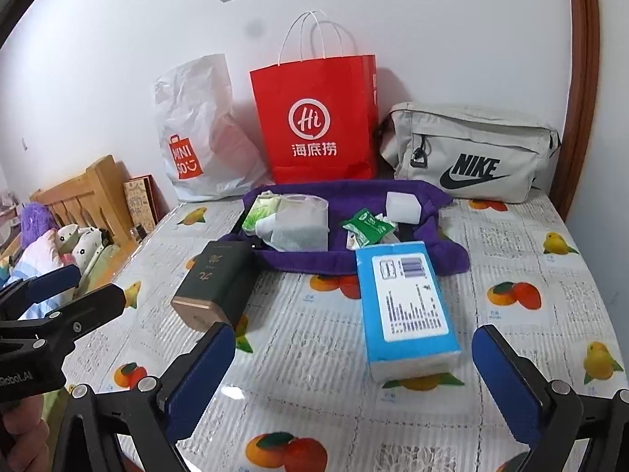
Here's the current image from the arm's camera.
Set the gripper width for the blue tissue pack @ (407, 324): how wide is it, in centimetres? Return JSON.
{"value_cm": 8.6}

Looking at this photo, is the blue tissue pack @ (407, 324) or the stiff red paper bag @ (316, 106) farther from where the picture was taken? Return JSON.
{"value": "stiff red paper bag"}

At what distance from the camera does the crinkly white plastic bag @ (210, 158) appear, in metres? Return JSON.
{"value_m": 0.496}

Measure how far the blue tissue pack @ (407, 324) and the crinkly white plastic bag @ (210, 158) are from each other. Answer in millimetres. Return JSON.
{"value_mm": 487}

